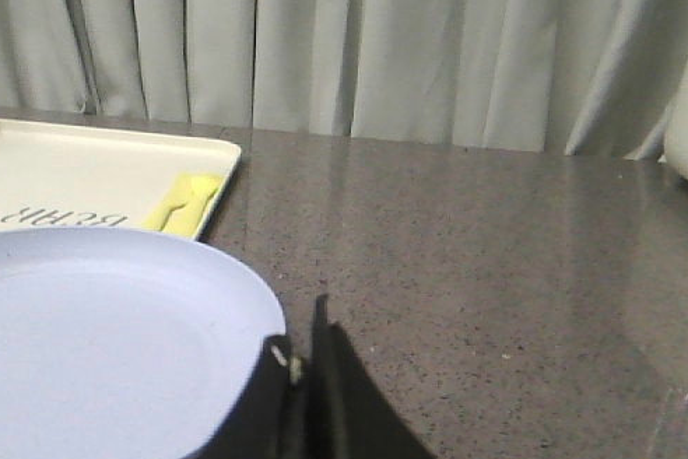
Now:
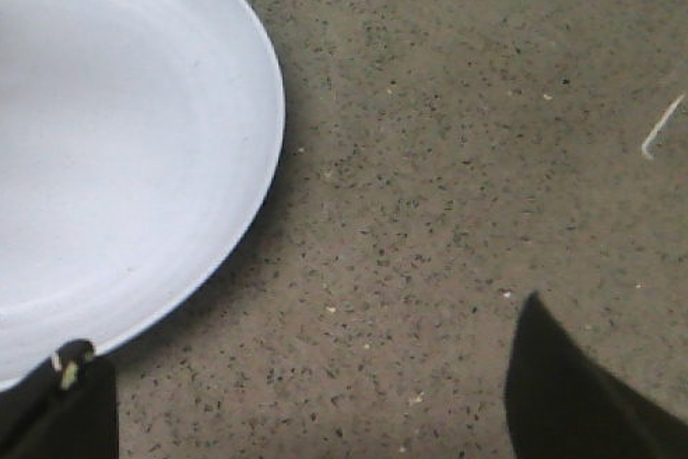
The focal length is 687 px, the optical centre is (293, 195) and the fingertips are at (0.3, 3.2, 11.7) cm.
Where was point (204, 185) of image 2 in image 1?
[215, 400]
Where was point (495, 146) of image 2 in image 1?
[467, 387]
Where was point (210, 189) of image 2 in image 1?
[220, 402]
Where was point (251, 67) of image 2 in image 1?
[259, 320]
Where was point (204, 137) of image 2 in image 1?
[217, 370]
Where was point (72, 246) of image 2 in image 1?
[96, 442]
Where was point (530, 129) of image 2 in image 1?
[496, 377]
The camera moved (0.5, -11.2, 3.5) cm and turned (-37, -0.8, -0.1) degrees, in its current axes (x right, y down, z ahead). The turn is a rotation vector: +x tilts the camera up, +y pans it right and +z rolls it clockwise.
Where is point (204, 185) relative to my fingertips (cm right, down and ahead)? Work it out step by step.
Match in image 1: (215, 400)
Lens distortion: small
Without the rotation = (215, 400) rotated by (37, 0.8, 0.1) degrees = (223, -60)
Disparity in y = -60 - 185 = -245 px
Pixels from centre = -60 - 195 = -255 px
Depth = (focal length × move down - pixels from centre × move ahead) / disparity = (687 × (-11.2) - (-255) × 3.5) / (-245) = (-7694.4 - (-892.5)) / (-245) = -6801.9 / (-245) = 27.8 cm
Right of the camera = (x - centre x) × depth / focal length = (204 - 293) × 27.8 / 687 = -3.6 cm
Down from the camera = (y - centre y) × depth / focal length = (185 - 195) × 27.8 / 687 = -0.4 cm
From the fingertips = (right, down, depth) - fingertips = (-3.6, -0.4, 27.8) - (0.3, 3.2, 11.7) = (-3.9, -3.6, 16.1) cm
Between the fingers? no
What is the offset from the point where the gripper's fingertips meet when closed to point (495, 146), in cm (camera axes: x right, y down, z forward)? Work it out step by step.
Match in image 1: (467, 387)
Lens distortion: small
Without the rotation = (467, 387) rotated by (37, 0.8, 0.1) degrees = (484, -74)
Disparity in y = -74 - 146 = -220 px
Pixels from centre = -74 - 195 = -269 px
Depth = (focal length × move down - pixels from centre × move ahead) / disparity = (687 × (-11.2) - (-269) × 3.5) / (-220) = (-7694.4 - (-941.5)) / (-220) = -6752.9 / (-220) = 30.7 cm
Right of the camera = (x - centre x) × depth / focal length = (495 - 293) × 30.7 / 687 = 9.0 cm
Down from the camera = (y - centre y) × depth / focal length = (146 - 195) × 30.7 / 687 = -2.2 cm
From the fingertips = (right, down, depth) - fingertips = (9.0, -2.2, 30.7) - (0.3, 3.2, 11.7) = (8.7, -5.4, 19.0) cm
Between the fingers? no
